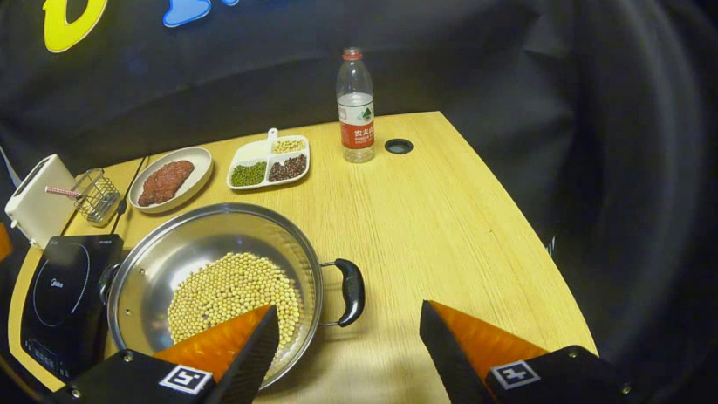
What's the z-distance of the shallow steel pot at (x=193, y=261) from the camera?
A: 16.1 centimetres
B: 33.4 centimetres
B
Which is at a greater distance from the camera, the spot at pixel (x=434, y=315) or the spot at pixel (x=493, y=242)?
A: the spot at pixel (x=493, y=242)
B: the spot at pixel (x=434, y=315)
A
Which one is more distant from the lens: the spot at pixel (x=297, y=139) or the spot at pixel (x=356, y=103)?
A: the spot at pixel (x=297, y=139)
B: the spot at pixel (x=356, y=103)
A
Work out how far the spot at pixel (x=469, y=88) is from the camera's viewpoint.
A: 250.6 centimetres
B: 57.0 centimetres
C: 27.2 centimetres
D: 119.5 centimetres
B
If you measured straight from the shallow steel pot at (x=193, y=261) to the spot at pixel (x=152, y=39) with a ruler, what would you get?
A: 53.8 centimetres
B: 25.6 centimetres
A
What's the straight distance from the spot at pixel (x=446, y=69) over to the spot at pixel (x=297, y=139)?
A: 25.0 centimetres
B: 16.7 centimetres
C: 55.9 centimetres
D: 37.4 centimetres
D
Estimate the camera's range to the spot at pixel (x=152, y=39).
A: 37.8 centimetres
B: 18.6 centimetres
A
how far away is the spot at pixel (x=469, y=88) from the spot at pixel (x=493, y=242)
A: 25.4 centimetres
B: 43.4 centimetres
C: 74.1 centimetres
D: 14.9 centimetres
B
